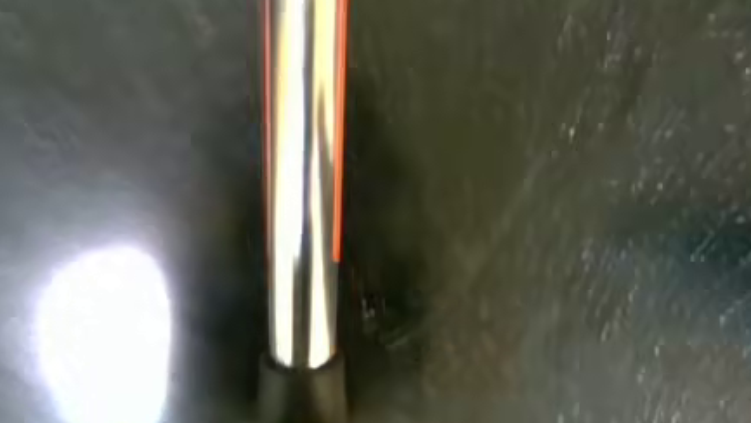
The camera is 3.8 inches above the work surface.
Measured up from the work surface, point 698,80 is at 0.0 inches.
